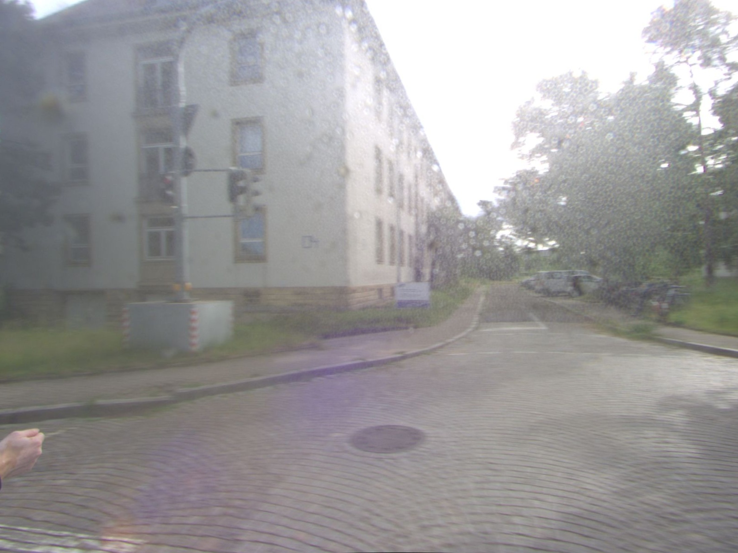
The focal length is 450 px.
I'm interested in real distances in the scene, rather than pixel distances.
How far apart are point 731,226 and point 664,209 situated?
88.9ft

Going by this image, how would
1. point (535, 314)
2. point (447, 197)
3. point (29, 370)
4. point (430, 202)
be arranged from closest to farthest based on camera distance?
point (29, 370) < point (535, 314) < point (430, 202) < point (447, 197)

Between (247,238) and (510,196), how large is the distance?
13.6 m

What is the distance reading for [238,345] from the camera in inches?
361

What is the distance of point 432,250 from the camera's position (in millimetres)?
43558

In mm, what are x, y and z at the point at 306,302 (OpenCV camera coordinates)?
(-2423, 1010, 18058)

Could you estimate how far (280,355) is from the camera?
8.84 m

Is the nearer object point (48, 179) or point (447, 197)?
point (48, 179)

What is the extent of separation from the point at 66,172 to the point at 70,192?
0.88 metres

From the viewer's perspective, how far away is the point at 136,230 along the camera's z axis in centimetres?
2044

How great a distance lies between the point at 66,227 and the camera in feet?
70.0

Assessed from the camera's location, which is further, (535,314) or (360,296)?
(360,296)

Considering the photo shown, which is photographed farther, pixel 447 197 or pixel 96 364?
pixel 447 197

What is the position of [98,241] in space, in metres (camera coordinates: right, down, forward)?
(-11.97, -1.51, 20.95)

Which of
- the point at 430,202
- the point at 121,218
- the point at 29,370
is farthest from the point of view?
the point at 430,202

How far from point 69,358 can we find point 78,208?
16.0m

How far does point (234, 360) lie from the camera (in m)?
8.41

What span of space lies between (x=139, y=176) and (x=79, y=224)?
4.30m

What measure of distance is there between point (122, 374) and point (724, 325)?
44.5 ft

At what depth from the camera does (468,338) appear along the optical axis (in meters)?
11.8

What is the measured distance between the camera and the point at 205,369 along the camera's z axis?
775cm

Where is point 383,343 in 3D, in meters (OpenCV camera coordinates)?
(0.38, 1.55, 10.92)

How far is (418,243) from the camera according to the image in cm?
3399
